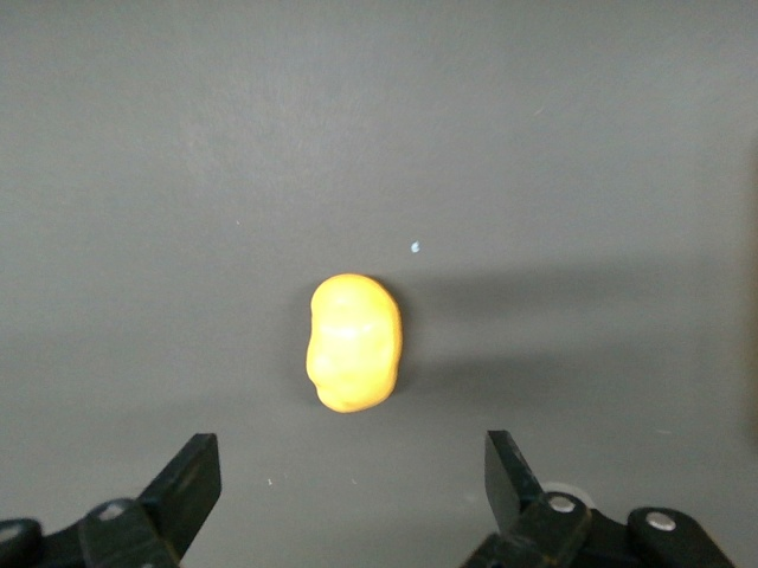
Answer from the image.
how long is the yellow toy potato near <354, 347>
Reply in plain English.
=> Looks like 9.0 centimeters.
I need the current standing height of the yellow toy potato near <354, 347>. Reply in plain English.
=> Its top is 5.0 centimeters up.
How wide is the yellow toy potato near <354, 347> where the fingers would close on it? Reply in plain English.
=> I'd put it at 5.9 centimeters.
